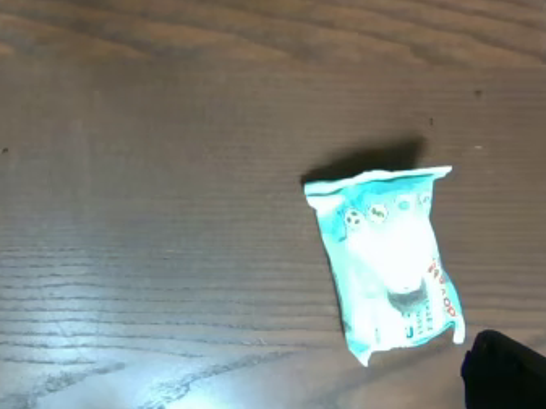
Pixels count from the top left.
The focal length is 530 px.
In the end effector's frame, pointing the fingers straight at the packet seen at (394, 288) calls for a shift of 11.5 centimeters right and 13.0 centimeters down.
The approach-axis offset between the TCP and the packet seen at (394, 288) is 18.7 centimeters.
